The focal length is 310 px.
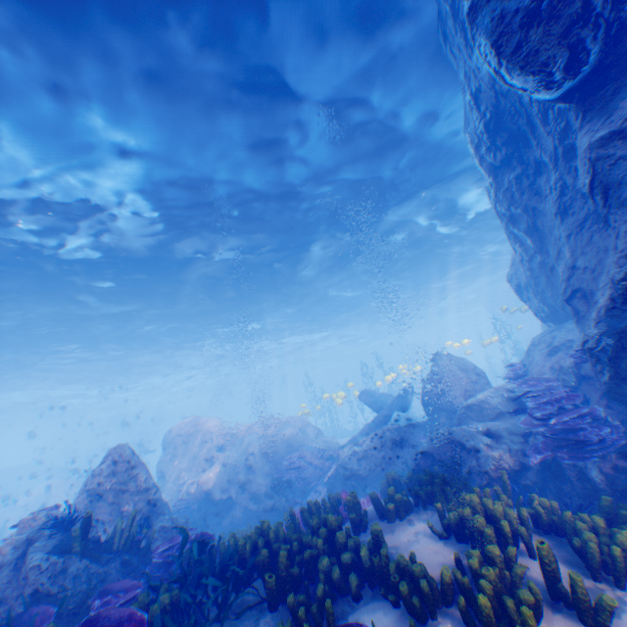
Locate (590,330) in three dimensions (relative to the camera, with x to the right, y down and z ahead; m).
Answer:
(5.11, 0.32, 5.79)

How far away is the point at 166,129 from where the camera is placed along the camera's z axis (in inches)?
357

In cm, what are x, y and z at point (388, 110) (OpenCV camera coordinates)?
(248, -673, 1038)

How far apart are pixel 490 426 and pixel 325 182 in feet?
34.5

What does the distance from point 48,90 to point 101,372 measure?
31.1 meters

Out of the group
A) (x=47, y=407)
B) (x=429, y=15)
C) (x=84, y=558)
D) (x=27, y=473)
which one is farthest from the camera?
(x=47, y=407)

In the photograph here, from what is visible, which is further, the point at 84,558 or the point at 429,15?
the point at 429,15

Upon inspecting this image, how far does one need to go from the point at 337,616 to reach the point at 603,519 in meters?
4.38

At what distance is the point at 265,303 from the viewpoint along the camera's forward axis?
24.8m

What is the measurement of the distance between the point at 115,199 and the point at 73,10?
5656mm

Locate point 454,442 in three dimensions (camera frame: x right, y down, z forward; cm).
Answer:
(368, 337, 820)

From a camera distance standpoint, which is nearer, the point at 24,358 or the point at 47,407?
the point at 24,358

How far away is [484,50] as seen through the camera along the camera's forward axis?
16.6 ft

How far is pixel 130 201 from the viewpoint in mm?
11289

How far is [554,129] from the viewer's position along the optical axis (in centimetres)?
693

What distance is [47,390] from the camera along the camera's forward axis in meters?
33.2

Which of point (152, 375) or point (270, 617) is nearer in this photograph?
point (270, 617)

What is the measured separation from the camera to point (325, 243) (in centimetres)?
1798

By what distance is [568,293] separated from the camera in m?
8.34

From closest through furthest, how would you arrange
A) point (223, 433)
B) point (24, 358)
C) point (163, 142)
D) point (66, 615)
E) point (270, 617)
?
point (270, 617), point (66, 615), point (163, 142), point (223, 433), point (24, 358)

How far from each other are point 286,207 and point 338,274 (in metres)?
9.82

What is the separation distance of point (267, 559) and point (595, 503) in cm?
611

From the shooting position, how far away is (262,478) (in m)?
15.5
